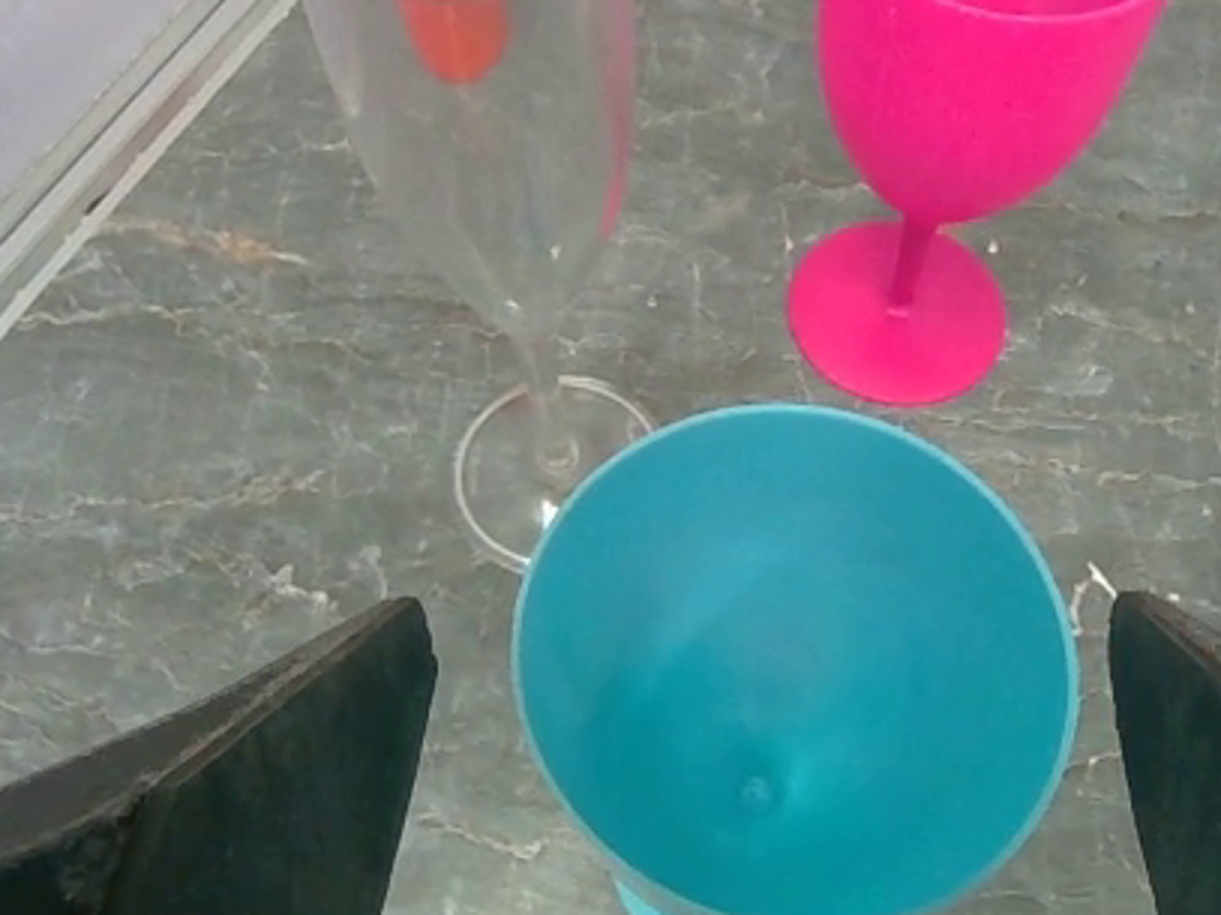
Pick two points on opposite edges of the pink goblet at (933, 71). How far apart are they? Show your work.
Physical span ≈ 7.0 cm
Opposite edges: (816, 15), (1081, 143)
Span in pixels = √((1081 − 816)² + (143 − 15)²) = 294 px
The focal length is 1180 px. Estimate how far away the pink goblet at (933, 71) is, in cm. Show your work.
Distance = focal length × physical span ÷ span in pixels = 1180 × 7.0 ÷ 294 = 28.1 cm
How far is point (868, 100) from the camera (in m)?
0.275
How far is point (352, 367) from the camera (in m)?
0.374
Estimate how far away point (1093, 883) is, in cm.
32.2
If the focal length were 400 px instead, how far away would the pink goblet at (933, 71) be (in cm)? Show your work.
Distance = focal length × physical span ÷ span in pixels = 400 × 7.0 ÷ 294 = 9.5 cm
